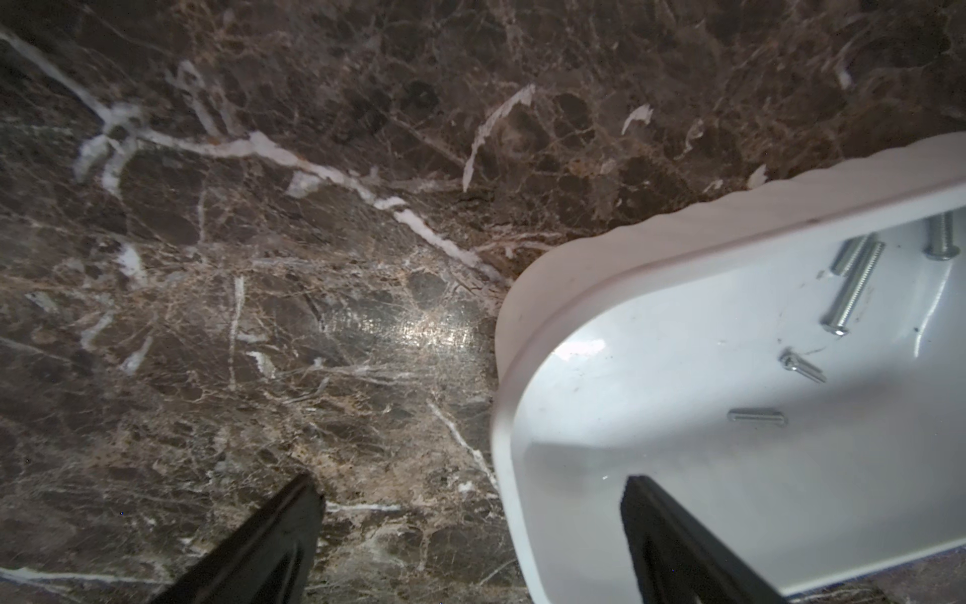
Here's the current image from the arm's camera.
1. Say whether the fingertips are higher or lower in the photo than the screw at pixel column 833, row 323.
lower
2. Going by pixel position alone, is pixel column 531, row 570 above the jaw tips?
no
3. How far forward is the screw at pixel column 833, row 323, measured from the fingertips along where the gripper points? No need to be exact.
around 0.09 m
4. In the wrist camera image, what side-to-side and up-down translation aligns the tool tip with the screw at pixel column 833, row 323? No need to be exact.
0.18 m right, 0.00 m up
